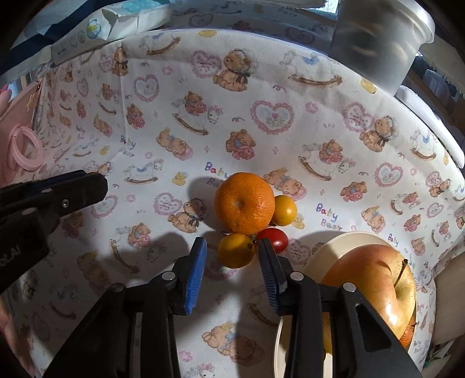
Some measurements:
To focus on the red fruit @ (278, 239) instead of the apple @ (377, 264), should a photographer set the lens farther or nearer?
farther

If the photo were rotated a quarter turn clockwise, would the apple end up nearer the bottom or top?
bottom

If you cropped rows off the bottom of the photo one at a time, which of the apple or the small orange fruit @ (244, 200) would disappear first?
the apple

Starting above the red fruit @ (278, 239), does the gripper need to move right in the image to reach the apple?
yes

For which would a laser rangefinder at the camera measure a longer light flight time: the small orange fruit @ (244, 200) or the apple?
the small orange fruit

